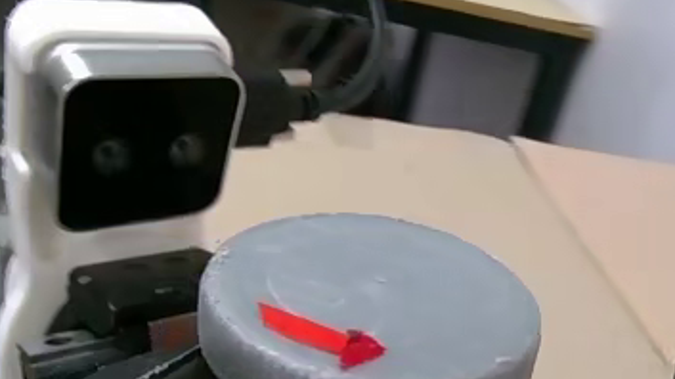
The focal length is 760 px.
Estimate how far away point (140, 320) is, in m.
0.17
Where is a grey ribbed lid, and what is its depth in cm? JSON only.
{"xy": [452, 314], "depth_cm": 10.9}
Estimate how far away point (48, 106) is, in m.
0.15
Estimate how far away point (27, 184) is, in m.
0.16
